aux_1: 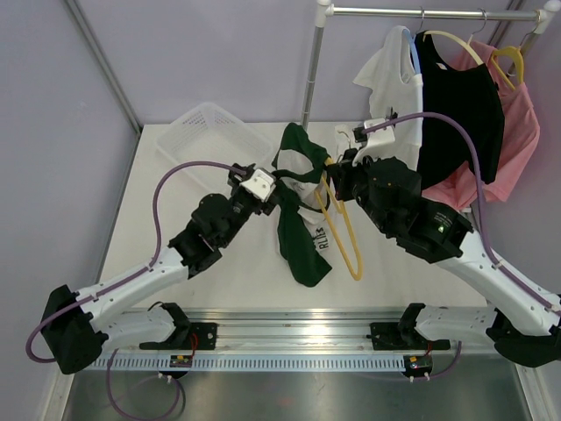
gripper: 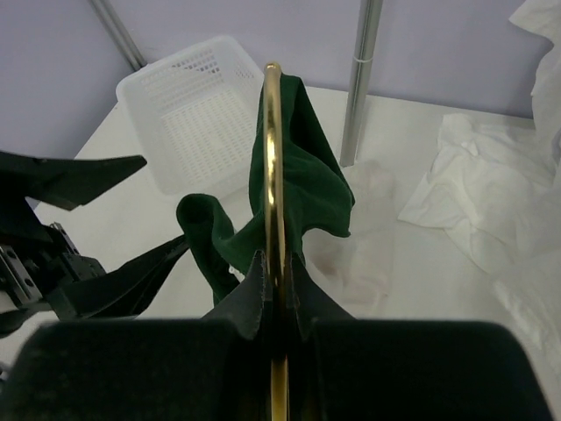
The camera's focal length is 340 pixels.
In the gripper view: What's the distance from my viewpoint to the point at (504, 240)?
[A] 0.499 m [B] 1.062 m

[A]

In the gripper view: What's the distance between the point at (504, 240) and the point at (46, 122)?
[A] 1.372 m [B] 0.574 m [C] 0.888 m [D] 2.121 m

[C]

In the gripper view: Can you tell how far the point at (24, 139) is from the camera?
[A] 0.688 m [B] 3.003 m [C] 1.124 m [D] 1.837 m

[A]

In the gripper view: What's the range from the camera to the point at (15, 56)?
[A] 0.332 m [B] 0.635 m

[B]

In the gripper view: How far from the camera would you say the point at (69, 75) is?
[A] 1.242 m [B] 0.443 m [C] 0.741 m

[C]

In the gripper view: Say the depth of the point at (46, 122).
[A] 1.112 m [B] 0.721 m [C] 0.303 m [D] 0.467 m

[B]

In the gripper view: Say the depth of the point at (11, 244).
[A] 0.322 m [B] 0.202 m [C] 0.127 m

[B]

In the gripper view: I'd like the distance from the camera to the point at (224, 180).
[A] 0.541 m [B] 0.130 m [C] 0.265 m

[A]

